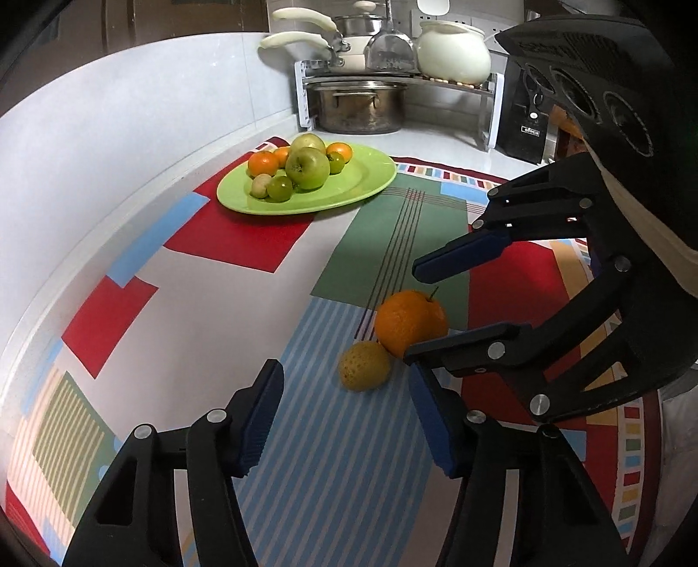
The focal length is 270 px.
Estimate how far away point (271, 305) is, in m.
0.183
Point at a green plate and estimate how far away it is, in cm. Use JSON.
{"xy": [369, 172], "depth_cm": 30.2}
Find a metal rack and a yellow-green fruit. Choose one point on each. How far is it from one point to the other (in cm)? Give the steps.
Metal rack: at (309, 71), depth ≈ 40.8 cm
Yellow-green fruit: at (364, 365), depth ≈ 12.8 cm
Offset in the image plane ≈ 50.7 cm
Depth offset = 40.8 - 12.8 = 28.0 cm
Straight-line distance = √(offset in the image plane² + depth offset²) = √(50.7² + 28.0²) = 57.9 cm
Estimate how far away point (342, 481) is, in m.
0.108
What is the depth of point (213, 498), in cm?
4.2
